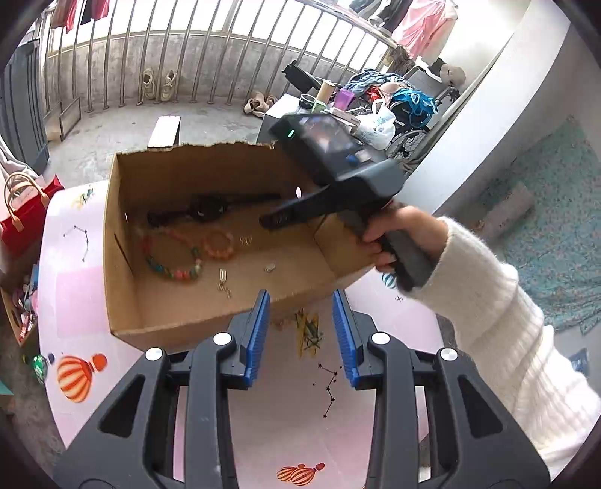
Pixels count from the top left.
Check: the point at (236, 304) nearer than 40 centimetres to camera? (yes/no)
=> Yes.
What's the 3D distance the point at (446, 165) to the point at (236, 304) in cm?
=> Approximately 128.1 centimetres.
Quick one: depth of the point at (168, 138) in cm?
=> Approximately 81.4 centimetres.
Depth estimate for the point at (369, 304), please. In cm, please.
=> Approximately 34.8 centimetres.
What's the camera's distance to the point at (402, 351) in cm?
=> Approximately 6.6 centimetres.
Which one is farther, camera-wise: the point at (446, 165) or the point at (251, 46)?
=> The point at (251, 46).
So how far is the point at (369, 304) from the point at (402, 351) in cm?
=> Approximately 29.9 centimetres.
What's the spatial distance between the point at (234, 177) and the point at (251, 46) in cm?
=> Approximately 162.1 centimetres.
